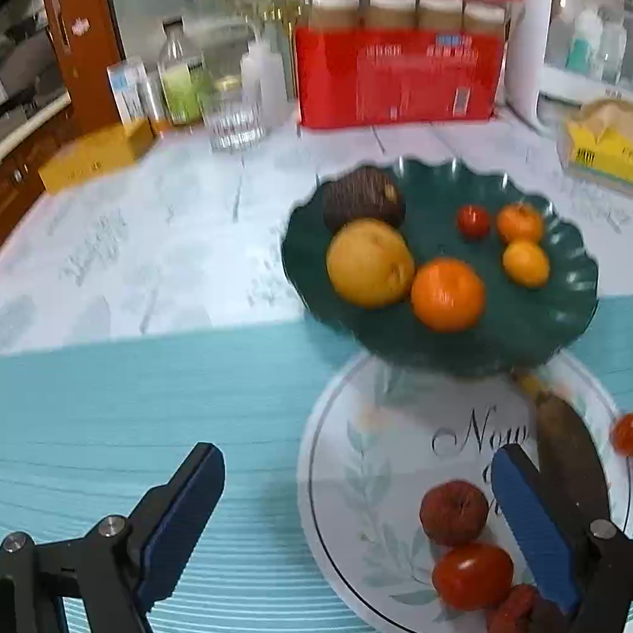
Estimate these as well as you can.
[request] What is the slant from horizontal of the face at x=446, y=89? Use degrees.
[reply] 82 degrees
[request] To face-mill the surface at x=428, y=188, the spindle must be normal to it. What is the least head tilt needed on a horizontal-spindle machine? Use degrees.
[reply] 65 degrees
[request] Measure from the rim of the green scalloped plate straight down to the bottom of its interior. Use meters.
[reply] 0.02m
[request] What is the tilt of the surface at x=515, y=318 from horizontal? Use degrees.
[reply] 9 degrees
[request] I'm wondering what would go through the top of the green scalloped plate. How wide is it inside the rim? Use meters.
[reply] 0.22m
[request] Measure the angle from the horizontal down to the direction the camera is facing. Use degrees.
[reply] 49 degrees
